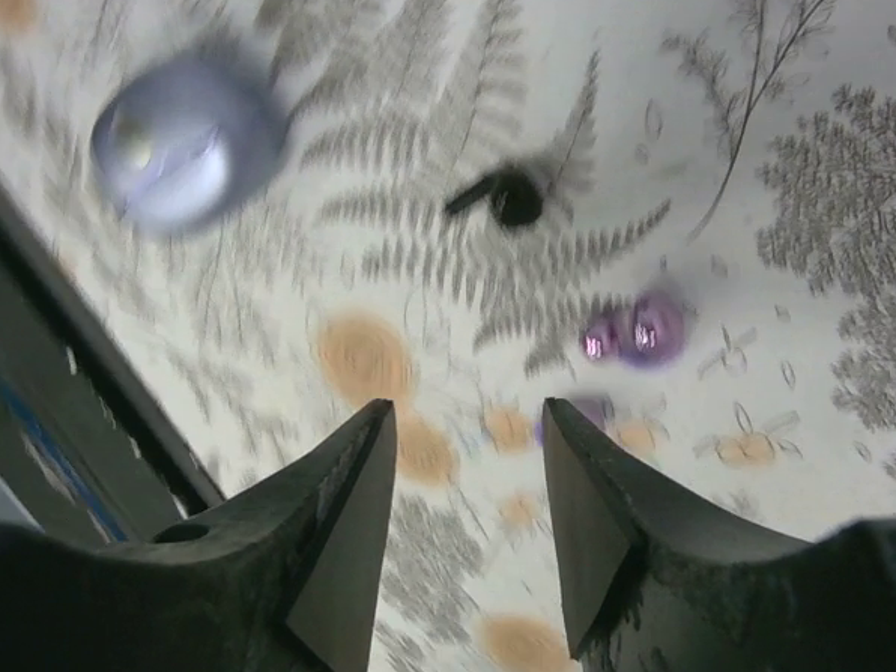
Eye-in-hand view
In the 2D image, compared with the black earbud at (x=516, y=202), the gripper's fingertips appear lower.
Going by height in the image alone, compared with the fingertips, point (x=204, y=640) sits lower.
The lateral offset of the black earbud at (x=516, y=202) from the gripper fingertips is 1.3 centimetres right.
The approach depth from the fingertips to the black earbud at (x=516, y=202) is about 6.3 centimetres.
